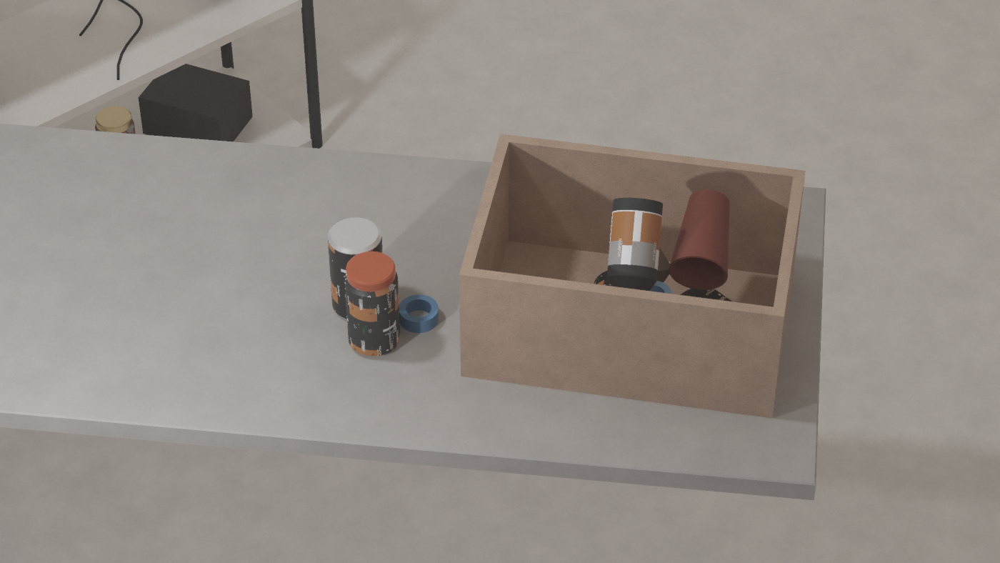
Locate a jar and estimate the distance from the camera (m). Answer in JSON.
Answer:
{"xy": [372, 304], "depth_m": 2.878}

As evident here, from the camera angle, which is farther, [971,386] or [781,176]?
[971,386]

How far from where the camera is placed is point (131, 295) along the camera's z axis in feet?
9.927

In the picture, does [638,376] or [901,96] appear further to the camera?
[901,96]

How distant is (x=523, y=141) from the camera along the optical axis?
2.981m

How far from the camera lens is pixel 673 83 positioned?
14.139 feet

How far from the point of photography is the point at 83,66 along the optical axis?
3.831 meters

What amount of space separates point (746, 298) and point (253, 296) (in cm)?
61.9

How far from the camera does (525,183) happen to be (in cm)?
302.1

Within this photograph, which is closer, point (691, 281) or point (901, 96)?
point (691, 281)

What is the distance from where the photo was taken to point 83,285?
9.971 feet

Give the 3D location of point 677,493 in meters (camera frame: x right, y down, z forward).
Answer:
(0.266, 0.317, 3.602)

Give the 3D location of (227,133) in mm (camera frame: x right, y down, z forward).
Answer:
(-469, -255, 4132)

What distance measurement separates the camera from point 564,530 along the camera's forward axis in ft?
11.644

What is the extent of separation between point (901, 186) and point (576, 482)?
0.884 metres

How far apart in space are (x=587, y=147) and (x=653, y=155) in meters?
0.082

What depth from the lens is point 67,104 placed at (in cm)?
376.2

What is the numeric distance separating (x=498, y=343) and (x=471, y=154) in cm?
133.1
